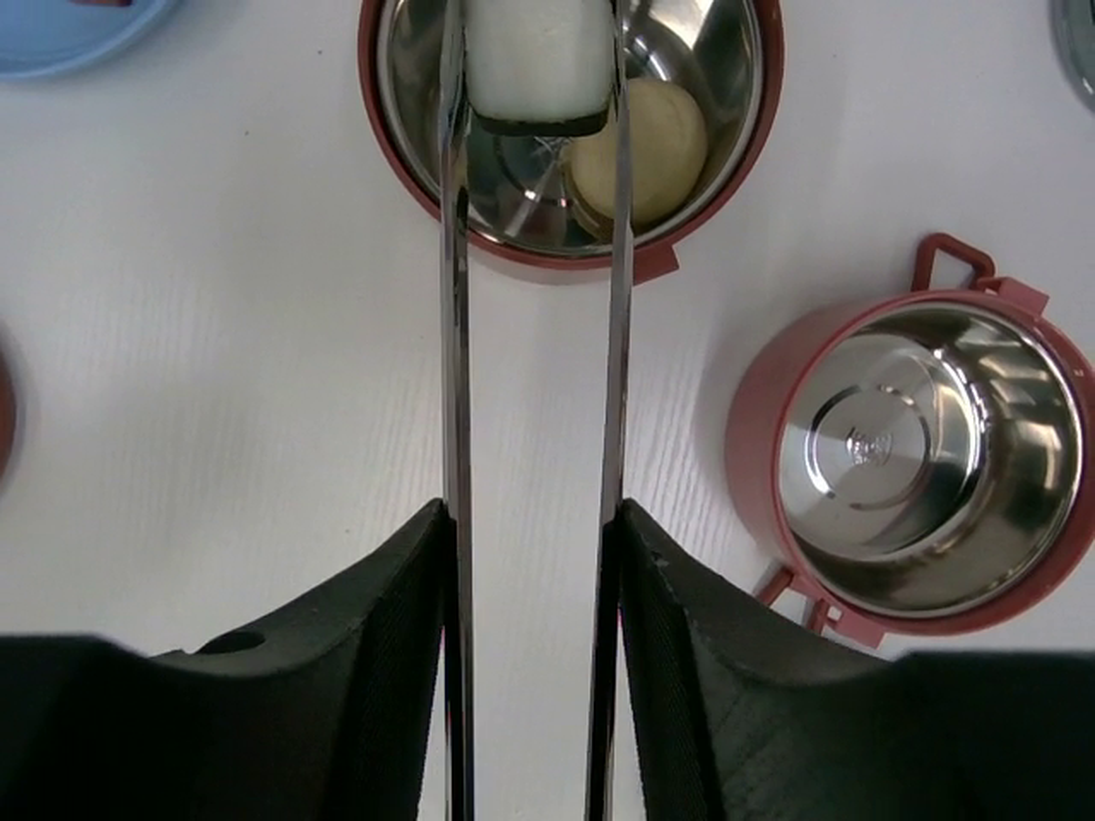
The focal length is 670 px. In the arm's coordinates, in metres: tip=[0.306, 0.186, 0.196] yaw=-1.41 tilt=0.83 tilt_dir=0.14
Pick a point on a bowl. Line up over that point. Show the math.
Bowl: at (721, 50)
Going straight down, the gripper lands at: (525, 443)
Offset right in the picture ~ 0.074 m
Offset up in the picture ~ 0.157 m
Picture right, in the arm's axes = (cos(yaw), sin(yaw)) = (cos(-1.41), sin(-1.41)) = (0.160, -0.987)
Picture up, in the arm's axes = (-sin(yaw), cos(yaw)) = (0.987, 0.160)
Move = offset right * picture right + offset up * picture up = 0.074 * (0.160, -0.987) + 0.157 * (0.987, 0.160) = (0.167, -0.048) m
New position = tip + move = (0.306, 0.186) + (0.167, -0.048) = (0.473, 0.138) m
Distance to move = sqrt(0.167**2 + (-0.048)**2) = 0.174 m
Lined up before the move (within 0.02 m)? 0.174 >= 0.02, so no
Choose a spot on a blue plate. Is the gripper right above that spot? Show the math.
Blue plate: at (52, 38)
Going straight down, the gripper lands at: (525, 443)
Offset right in the picture ~ -0.215 m
Offset up in the picture ~ 0.184 m
Picture right, in the arm's axes = (cos(yaw), sin(yaw)) = (cos(-1.41), sin(-1.41)) = (0.160, -0.987)
Picture up, in the arm's axes = (-sin(yaw), cos(yaw)) = (0.987, 0.160)
Move = offset right * picture right + offset up * picture up = -0.215 * (0.160, -0.987) + 0.184 * (0.987, 0.160) = (0.147, 0.242) m
New position = tip + move = (0.306, 0.186) + (0.147, 0.242) = (0.453, 0.428) m
Distance to move = sqrt(0.147**2 + 0.242**2) = 0.283 m
Lined up (within 0.02 m)? 0.283 >= 0.02, so no
